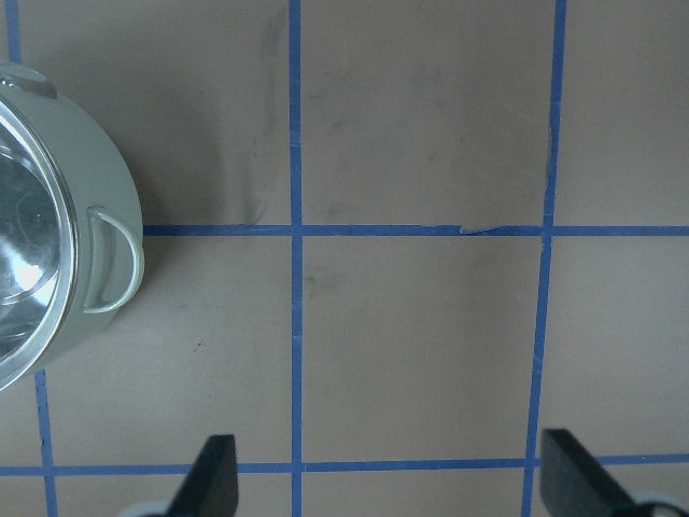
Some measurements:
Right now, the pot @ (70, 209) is eleven inches from the gripper tips.
